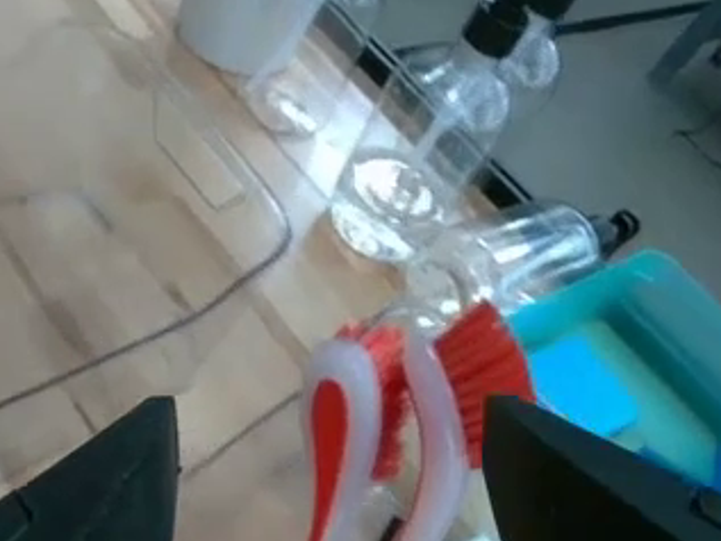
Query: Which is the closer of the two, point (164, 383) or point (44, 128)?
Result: point (164, 383)
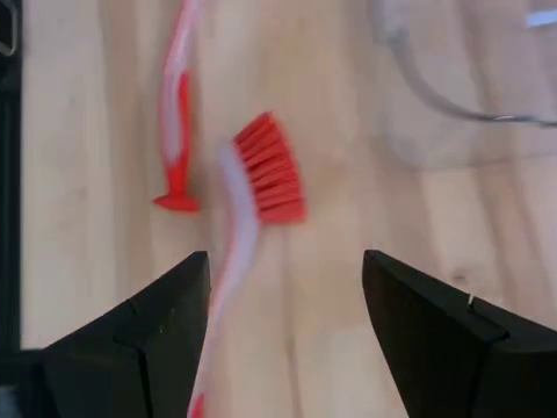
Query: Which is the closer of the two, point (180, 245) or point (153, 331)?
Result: point (153, 331)
